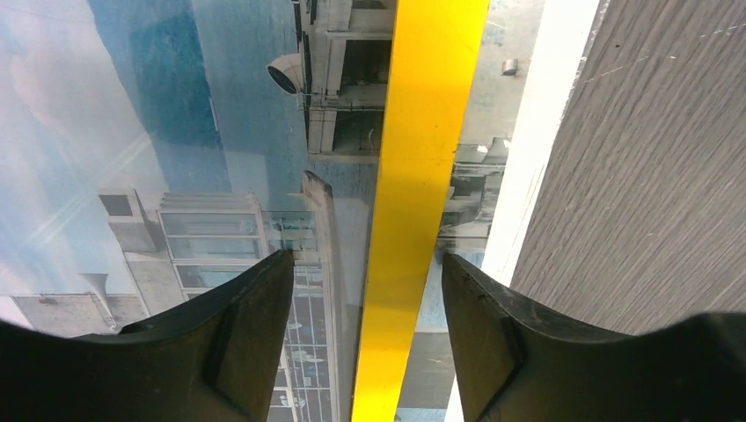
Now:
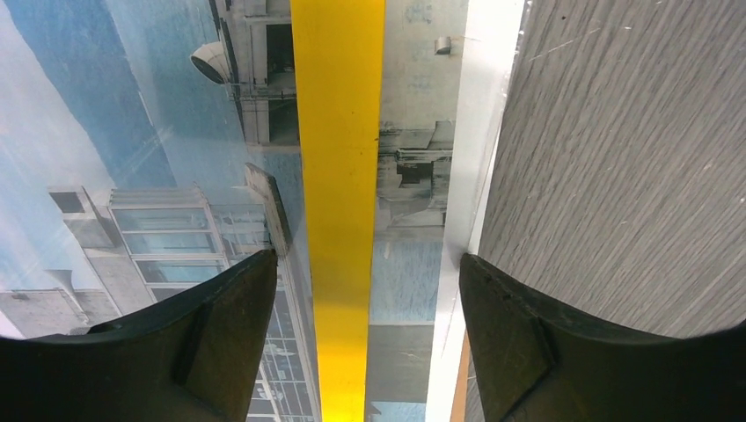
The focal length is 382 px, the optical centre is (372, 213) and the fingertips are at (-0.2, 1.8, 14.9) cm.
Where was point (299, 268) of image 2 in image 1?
[341, 275]
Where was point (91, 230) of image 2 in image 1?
[135, 234]
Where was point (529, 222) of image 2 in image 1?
[563, 233]
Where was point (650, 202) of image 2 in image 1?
[675, 216]
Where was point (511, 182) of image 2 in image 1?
[552, 195]
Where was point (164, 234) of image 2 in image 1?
[210, 239]
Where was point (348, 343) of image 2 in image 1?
[392, 348]
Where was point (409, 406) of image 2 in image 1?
[429, 412]
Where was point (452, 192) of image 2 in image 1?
[500, 204]
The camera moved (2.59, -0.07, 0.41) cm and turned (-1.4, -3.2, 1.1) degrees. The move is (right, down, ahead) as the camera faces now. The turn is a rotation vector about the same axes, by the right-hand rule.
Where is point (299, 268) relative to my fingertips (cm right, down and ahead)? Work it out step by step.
Match in image 1: (341, 275)
Lens distortion: small
Without the rotation = (341, 275) rotated by (1.4, 3.2, -1.1) degrees = (364, 266)
Parallax in x = 364 - 299 = 65 px
Pixels from centre = 364 - 372 = -8 px
Depth = (focal length * move right - pixels from centre * move ahead) / parallax = (382 * 2.59 - (-8) * 0.41) / 65 = (989.38 - (-3.28)) / 65 = 992.66 / 65 = 15.3 cm
Right of the camera = (x - centre x) * depth / focal length = (299 - 372) * 15.3 / 382 = -2.9 cm
Down from the camera = (y - centre y) * depth / focal length = (268 - 213) * 15.3 / 382 = 2.2 cm
Offset = (right, down, depth) - fingertips = (-2.9, 2.2, 15.3) - (-0.2, 1.8, 14.9) = (-2.7, 0.4, 0.4) cm
Would the fingertips close on that exact spot? maybe
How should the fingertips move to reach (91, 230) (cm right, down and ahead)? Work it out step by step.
Match in image 1: (135, 234)
Lens distortion: small
Without the rotation = (135, 234) rotated by (1.4, 3.2, -1.1) degrees = (164, 228)
Parallax in x = 164 - 91 = 73 px
Pixels from centre = 164 - 372 = -208 px
Depth = (focal length * move right - pixels from centre * move ahead) / parallax = (382 * 2.59 - (-208) * 0.41) / 73 = (989.38 - (-85.28)) / 73 = 1074.66 / 73 = 14.7 cm
Right of the camera ~ -11.0 cm
Down from the camera ~ 0.7 cm
Offset = (right, down, depth) - fingertips = (-11.0, 0.7, 14.7) - (-0.2, 1.8, 14.9) = (-10.8, -1.1, -0.2) cm
Would the fingertips close on that exact spot? no
